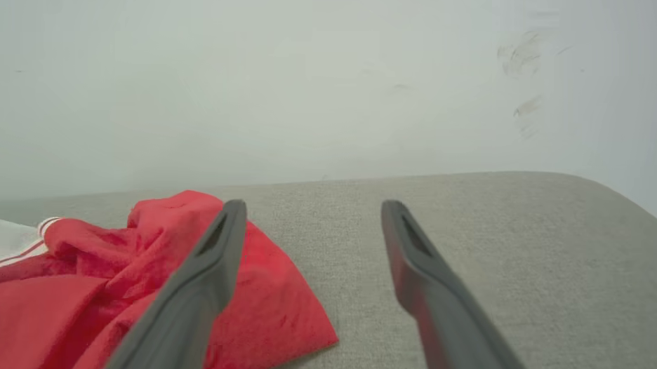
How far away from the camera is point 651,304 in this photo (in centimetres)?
23.7

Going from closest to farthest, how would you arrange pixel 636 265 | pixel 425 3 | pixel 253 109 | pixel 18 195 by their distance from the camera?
pixel 636 265 → pixel 425 3 → pixel 253 109 → pixel 18 195

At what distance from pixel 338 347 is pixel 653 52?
0.684m

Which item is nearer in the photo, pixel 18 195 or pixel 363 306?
pixel 363 306

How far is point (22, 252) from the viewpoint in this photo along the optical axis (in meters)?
0.213

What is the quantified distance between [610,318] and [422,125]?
0.418m

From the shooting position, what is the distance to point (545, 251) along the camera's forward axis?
0.952ft

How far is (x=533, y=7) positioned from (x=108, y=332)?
644mm

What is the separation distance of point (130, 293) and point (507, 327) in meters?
0.232

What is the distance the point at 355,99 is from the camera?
57.9 centimetres

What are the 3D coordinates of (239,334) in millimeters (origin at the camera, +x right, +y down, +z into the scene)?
(-47, 80, 177)

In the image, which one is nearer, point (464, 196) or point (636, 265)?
point (636, 265)

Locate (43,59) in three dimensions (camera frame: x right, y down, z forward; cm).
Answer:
(-48.3, -21.3, 54.4)

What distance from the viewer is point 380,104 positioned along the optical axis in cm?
58.3

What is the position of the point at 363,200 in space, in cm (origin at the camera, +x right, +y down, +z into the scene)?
(3.9, 1.8, 38.3)

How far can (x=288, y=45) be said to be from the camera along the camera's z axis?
1.776 ft

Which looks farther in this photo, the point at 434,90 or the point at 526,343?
the point at 434,90

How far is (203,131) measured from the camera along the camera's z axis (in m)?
0.603

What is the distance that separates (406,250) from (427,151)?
563mm

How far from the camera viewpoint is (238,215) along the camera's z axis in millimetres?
97

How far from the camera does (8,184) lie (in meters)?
0.651

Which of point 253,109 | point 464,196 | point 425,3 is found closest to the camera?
point 464,196

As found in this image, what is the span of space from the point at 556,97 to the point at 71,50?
80.9cm
